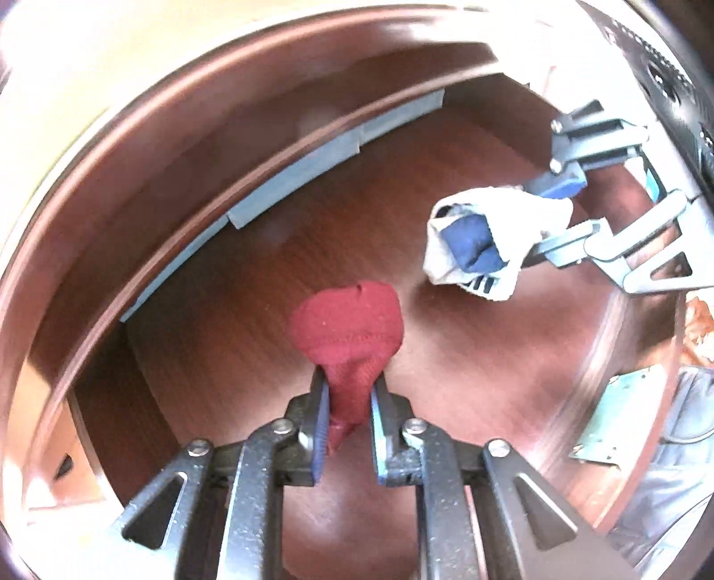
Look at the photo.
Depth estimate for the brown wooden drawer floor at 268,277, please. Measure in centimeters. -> 17.5cm.
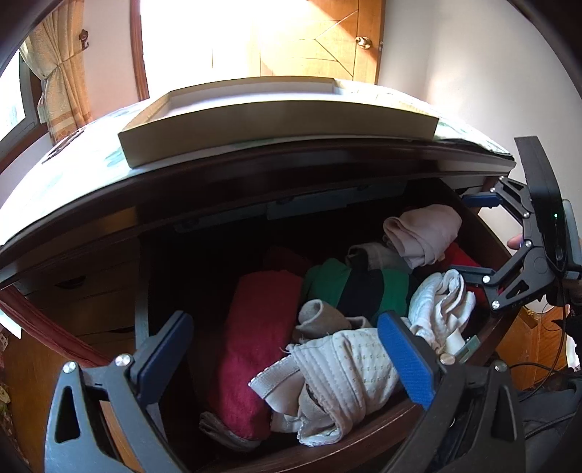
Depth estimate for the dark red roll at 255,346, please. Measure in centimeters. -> 11.2cm.
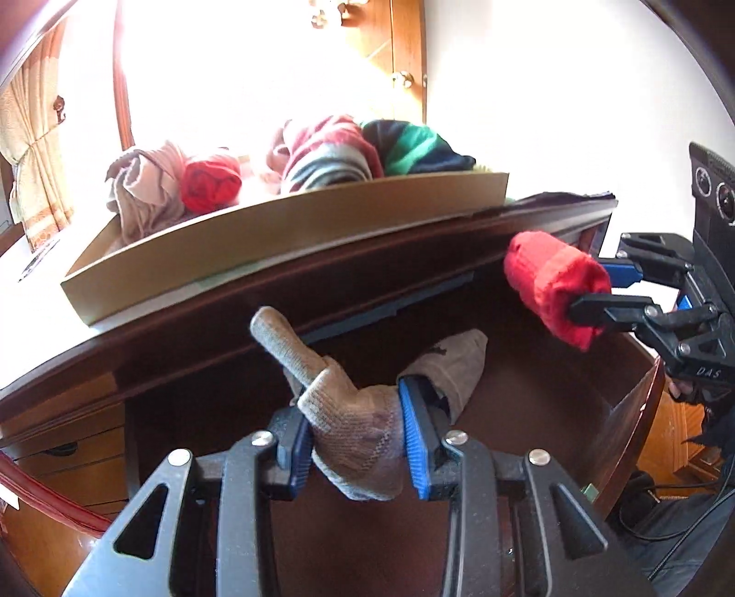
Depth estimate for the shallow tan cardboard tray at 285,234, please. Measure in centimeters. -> 12.3cm.
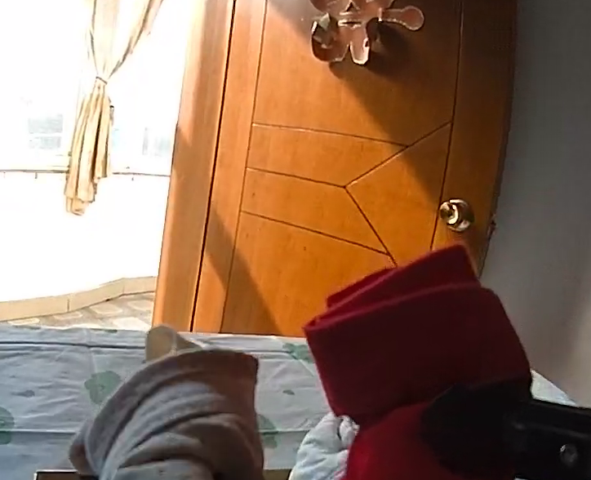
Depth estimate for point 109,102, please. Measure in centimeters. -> 248.1cm.
